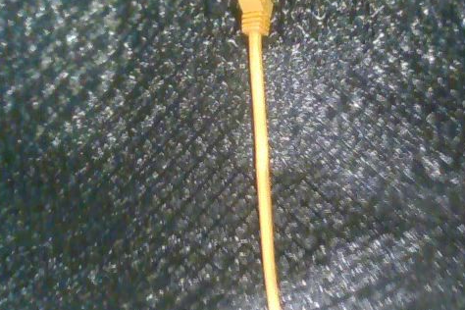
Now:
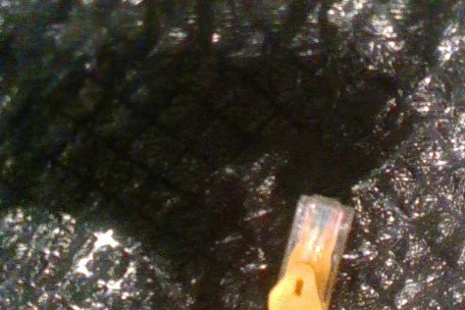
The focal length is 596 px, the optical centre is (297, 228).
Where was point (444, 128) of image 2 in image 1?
out of view
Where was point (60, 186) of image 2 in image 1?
out of view
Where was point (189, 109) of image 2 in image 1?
out of view
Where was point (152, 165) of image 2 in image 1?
out of view
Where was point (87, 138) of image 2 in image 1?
out of view
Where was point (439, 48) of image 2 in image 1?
out of view
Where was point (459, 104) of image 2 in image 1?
out of view
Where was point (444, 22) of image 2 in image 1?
out of view
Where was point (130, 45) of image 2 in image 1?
out of view
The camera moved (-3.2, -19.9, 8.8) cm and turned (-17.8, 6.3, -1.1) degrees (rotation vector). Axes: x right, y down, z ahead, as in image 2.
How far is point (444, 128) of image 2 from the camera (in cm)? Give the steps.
Same point in image 1: out of view, so can't triangulate
Depth: about 13.6 cm
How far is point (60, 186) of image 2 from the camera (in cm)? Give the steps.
Same point in image 1: out of view, so can't triangulate
Depth: about 12.3 cm
